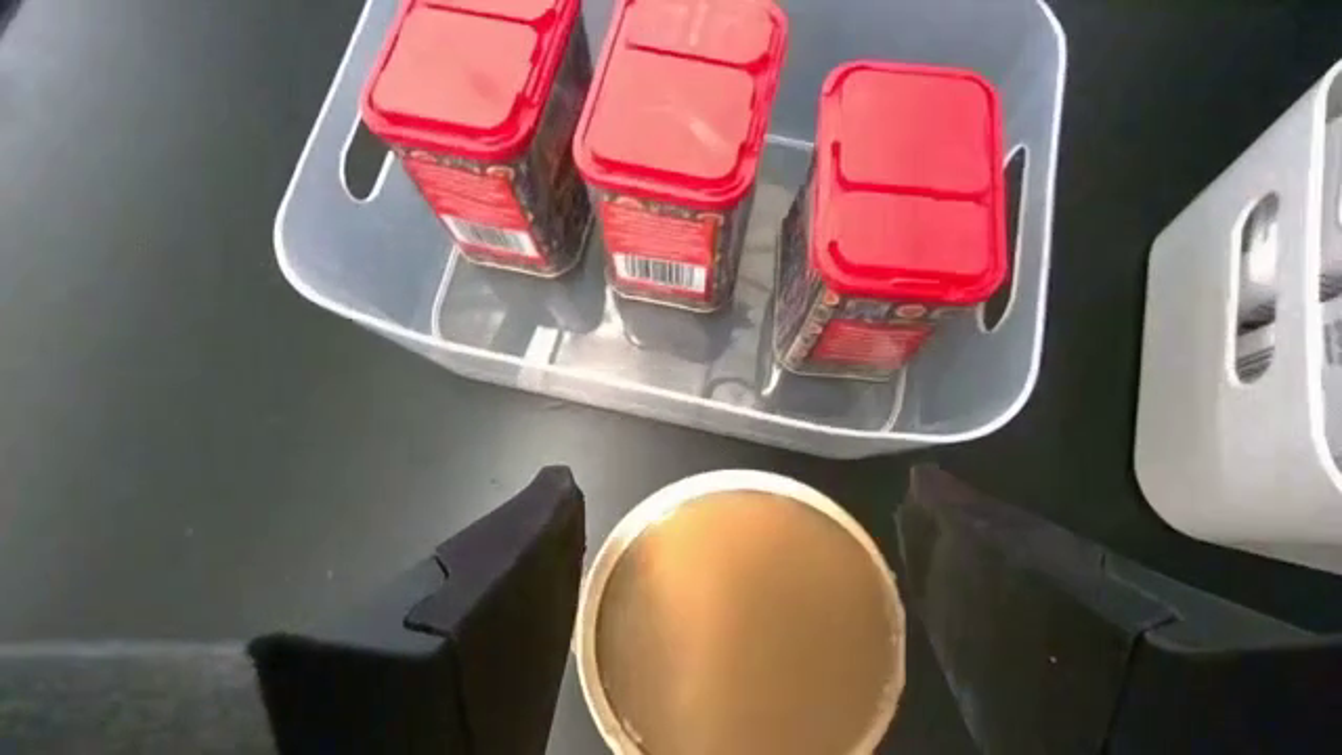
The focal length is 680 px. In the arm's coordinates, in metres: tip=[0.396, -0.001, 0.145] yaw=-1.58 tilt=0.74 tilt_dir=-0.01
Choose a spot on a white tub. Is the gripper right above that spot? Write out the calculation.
White tub: at (1259, 317)
Spot straight below the gripper: (733, 519)
Gap right in the picture ≈ 0.153 m
Gap up in the picture ≈ 0.065 m
Picture right, in the arm's axes = (cos(yaw), sin(yaw)) = (cos(-1.58), sin(-1.58)) = (-0.009, -1.000)
Picture up, in the arm's axes = (-sin(yaw), cos(yaw)) = (1.000, -0.009)
Move = gap right × picture right + gap up × picture up = 0.153 × (-0.009, -1.000) + 0.065 × (1.000, -0.009) = (0.064, -0.154) m
New position = tip + move = (0.396, -0.001) + (0.064, -0.154) = (0.460, -0.155) m
Length of the move = √(0.064² + (-0.154)²) = 0.167 m
Lined up (within 0.02 m)? 0.167 ≥ 0.02, so no
